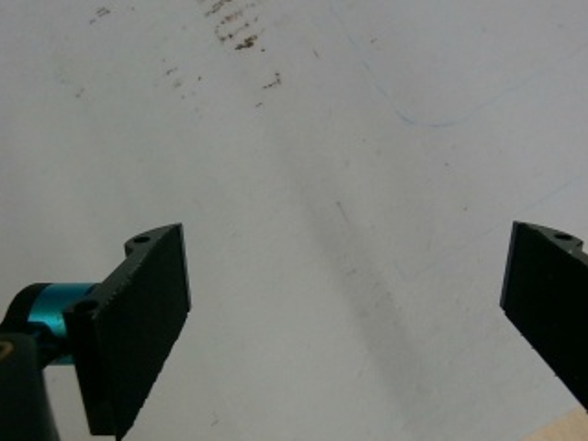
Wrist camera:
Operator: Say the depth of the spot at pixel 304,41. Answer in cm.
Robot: 27
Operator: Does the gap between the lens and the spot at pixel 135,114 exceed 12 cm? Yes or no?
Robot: yes
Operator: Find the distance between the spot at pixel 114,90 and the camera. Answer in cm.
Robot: 27
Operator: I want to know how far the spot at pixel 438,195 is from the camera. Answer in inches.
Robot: 10
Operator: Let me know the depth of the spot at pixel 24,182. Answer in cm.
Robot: 27
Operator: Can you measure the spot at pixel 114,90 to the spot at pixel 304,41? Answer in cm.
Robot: 13
